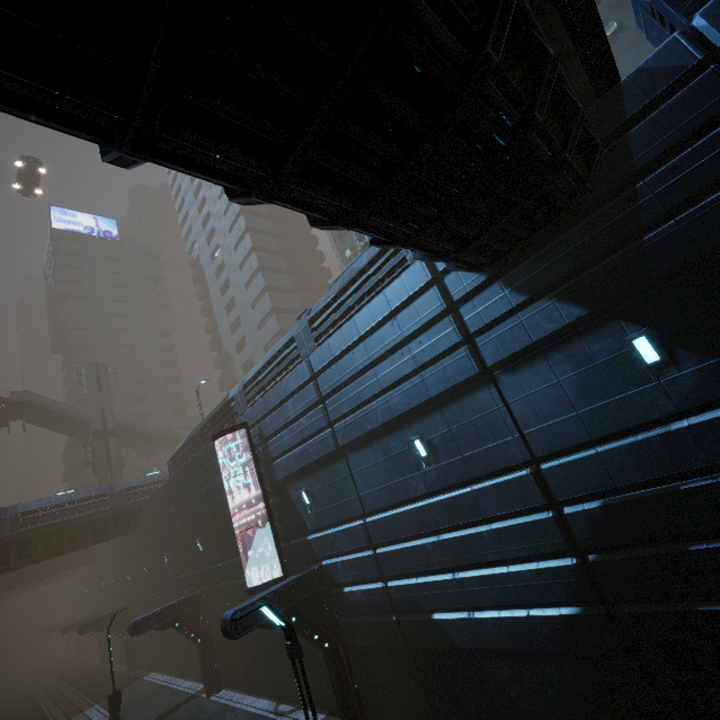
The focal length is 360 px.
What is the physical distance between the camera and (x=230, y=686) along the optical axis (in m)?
18.9

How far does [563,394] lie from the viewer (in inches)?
303

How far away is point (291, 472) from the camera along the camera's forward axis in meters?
14.4

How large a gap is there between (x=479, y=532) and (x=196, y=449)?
1822 cm

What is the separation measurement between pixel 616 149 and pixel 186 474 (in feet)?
80.0

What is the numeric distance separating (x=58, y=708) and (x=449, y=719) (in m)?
36.2

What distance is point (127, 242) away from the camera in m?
68.6

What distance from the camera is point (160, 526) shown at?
25665 mm

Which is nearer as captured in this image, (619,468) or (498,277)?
(619,468)

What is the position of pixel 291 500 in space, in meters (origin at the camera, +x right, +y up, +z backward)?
(-2.82, -5.76, -14.77)

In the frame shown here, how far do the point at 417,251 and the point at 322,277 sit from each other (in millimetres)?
45229

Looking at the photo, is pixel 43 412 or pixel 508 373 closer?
pixel 508 373

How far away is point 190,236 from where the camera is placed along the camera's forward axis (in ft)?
187

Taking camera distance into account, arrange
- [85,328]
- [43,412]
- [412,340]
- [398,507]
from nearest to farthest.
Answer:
[412,340]
[398,507]
[43,412]
[85,328]

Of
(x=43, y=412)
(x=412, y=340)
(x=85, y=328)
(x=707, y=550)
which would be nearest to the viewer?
(x=707, y=550)

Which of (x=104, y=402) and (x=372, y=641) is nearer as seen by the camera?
(x=372, y=641)

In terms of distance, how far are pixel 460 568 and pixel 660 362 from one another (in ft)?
22.3

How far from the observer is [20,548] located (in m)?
24.1

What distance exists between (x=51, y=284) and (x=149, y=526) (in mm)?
56553

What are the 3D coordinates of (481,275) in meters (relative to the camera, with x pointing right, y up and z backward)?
(2.93, 2.04, -8.70)

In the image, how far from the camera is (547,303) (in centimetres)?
769

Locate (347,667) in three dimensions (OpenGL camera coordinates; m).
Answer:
(-0.41, -10.16, -11.93)

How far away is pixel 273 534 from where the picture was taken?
1456 cm
